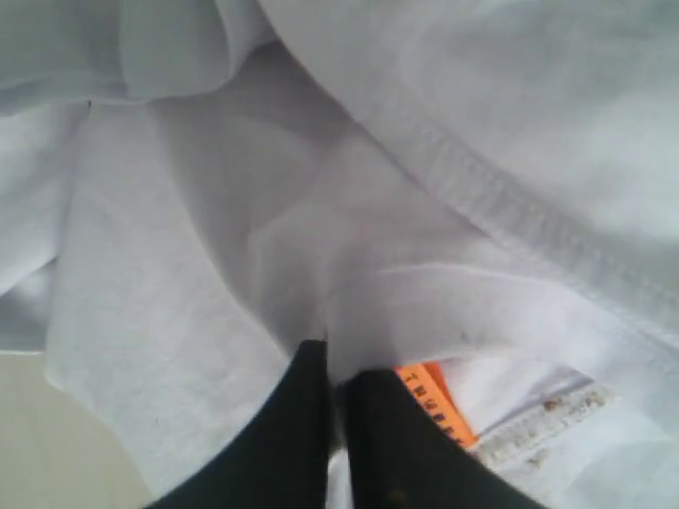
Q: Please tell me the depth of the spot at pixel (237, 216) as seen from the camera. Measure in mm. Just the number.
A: 142
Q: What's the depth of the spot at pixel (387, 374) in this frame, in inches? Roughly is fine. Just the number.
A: 4
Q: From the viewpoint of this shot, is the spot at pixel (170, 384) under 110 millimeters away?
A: No
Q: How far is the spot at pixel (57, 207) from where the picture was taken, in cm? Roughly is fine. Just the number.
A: 16
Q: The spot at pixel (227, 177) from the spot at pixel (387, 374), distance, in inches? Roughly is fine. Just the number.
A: 3
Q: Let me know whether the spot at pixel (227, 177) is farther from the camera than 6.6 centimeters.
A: Yes
